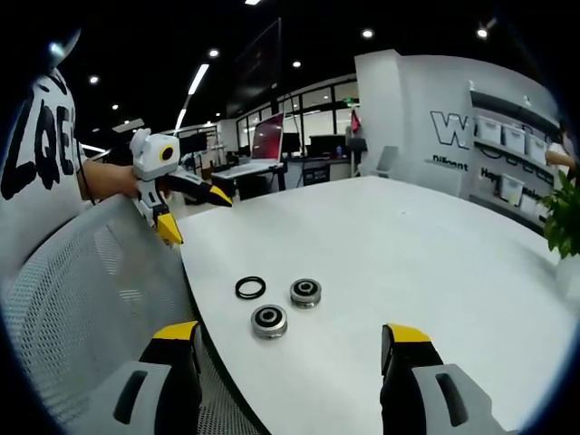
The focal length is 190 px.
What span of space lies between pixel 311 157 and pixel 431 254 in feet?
7.203

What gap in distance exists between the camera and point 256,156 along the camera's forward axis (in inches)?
37.27

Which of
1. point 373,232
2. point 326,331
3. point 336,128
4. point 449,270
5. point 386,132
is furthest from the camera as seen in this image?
point 336,128

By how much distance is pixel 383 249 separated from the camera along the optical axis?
35.3 cm

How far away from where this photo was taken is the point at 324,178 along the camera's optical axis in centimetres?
234.2

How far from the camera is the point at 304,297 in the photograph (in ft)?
0.760

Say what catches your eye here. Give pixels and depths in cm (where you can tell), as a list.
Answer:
- wheel (270, 321): 19.6 cm
- ring (250, 287)

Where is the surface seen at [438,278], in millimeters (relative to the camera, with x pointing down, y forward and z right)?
(81, 253, 252)

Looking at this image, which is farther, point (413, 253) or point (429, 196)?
point (429, 196)

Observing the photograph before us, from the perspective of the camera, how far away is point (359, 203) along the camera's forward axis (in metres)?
0.631

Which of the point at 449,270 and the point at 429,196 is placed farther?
the point at 429,196

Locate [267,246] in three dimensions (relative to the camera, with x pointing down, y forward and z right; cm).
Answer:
(3.1, 38.7, -4.9)

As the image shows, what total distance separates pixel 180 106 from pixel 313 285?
4.725 metres

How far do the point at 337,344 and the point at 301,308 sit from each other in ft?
0.233

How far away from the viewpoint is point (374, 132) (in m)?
2.121

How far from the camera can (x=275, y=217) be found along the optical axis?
0.534m

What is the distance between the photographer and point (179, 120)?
3.571 m

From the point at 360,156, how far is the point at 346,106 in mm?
1382
